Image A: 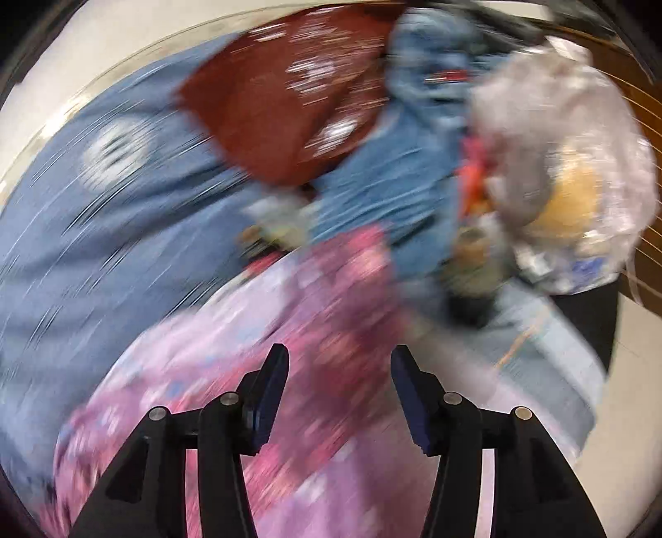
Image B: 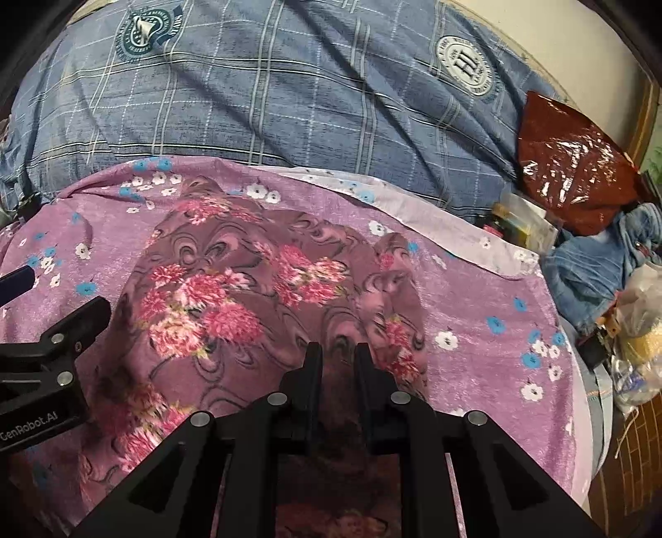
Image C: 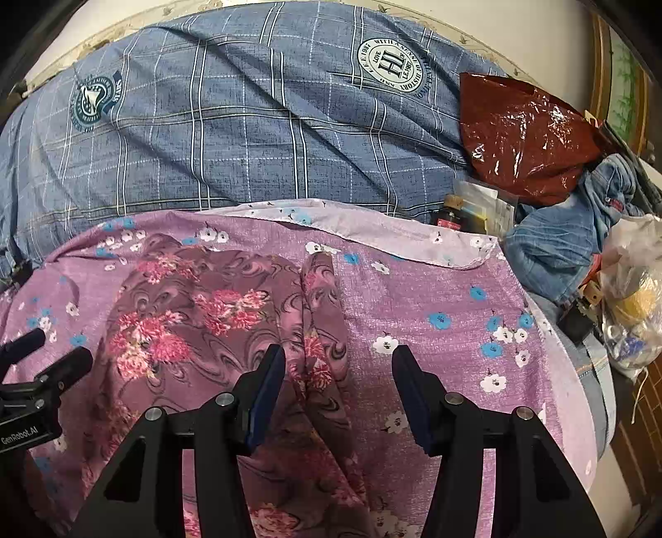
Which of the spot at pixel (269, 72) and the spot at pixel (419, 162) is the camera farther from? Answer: spot at pixel (419, 162)
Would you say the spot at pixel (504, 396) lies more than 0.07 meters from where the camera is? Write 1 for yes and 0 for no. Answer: 1
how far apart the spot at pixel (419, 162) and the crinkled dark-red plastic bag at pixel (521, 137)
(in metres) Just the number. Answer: 0.205
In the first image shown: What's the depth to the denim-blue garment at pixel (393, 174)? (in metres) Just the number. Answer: 0.214
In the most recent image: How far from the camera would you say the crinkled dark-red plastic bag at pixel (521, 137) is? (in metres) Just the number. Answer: 0.299
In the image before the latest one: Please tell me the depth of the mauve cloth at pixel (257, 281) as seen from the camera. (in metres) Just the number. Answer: 0.145
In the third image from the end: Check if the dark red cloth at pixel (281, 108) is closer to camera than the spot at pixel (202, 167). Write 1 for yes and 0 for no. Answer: 1
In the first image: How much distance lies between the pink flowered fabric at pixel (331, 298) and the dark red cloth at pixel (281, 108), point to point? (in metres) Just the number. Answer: 0.225
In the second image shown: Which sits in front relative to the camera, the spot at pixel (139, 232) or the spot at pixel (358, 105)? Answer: spot at pixel (139, 232)
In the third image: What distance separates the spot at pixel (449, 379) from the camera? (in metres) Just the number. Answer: 0.192
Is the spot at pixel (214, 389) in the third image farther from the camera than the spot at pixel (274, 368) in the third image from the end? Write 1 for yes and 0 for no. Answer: 1
